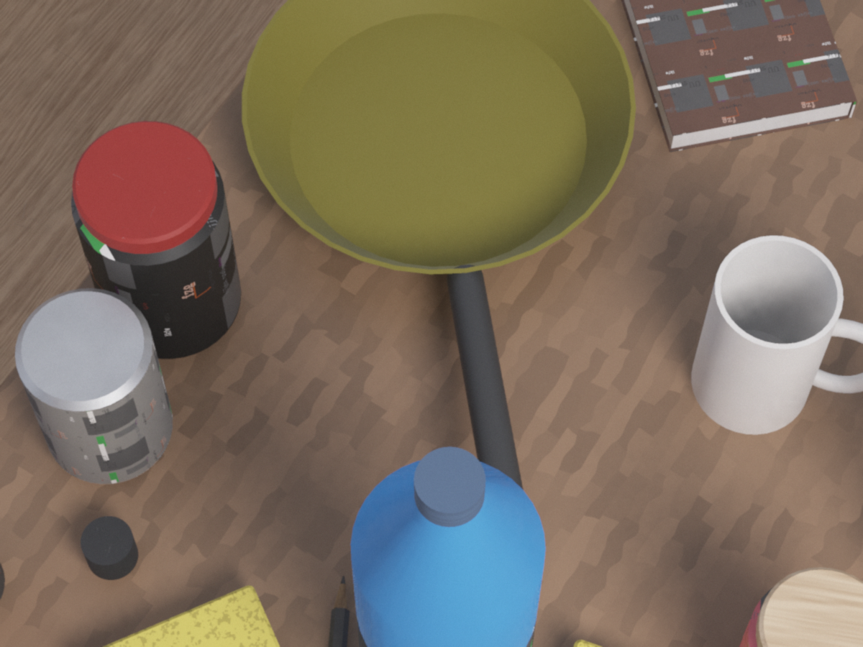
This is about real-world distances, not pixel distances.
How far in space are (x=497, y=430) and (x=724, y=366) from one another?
13.2 centimetres

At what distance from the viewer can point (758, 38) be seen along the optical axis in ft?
4.34

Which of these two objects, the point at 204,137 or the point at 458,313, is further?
the point at 204,137

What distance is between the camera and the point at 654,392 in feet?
4.05

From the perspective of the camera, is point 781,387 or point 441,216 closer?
point 781,387

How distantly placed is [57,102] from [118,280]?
1.12 m

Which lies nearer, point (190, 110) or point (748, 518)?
point (748, 518)

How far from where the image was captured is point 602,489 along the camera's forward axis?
1207 millimetres

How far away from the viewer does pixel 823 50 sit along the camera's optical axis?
132.0 cm

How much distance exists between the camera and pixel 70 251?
215.3cm

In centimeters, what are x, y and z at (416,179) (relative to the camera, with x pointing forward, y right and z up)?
(129.6, -0.9, 8.9)

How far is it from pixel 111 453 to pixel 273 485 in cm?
9.9

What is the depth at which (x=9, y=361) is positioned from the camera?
6.877ft

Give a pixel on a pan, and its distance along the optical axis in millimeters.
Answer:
[441,144], 1307 millimeters

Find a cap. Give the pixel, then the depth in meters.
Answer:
(109, 548), 1.164 meters

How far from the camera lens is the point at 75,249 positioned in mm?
2154

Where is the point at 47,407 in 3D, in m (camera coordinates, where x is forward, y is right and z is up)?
(1.120, -0.206, -0.045)

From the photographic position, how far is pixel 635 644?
3.824 feet

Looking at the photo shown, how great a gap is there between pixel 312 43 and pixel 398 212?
0.13 metres
